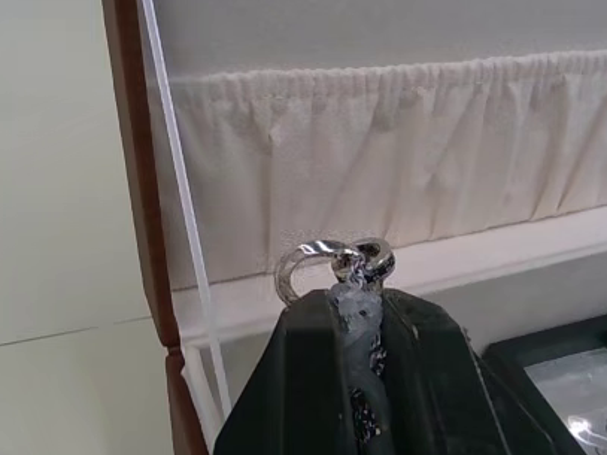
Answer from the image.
[request] What's the 3D distance point (x=163, y=8) to point (x=279, y=373)?
[1] 5 cm [2] 9 cm
[reply] [2] 9 cm
[request] Is point (x=143, y=239) less than 10 cm from the camera?
[1] No [2] Yes
[reply] [1] No
[request] How much further from the lens than point (x=325, y=303) is point (x=121, y=425)?
[1] 10 cm [2] 5 cm [3] 20 cm
[reply] [1] 10 cm
[request] Taking point (x=279, y=373) as the reference, how far behind it is point (x=163, y=8) in depth?
[1] 6 cm [2] 12 cm
[reply] [1] 6 cm
[request] How far from the camera would you say point (x=439, y=6) is?
[1] 16 cm [2] 7 cm
[reply] [1] 16 cm
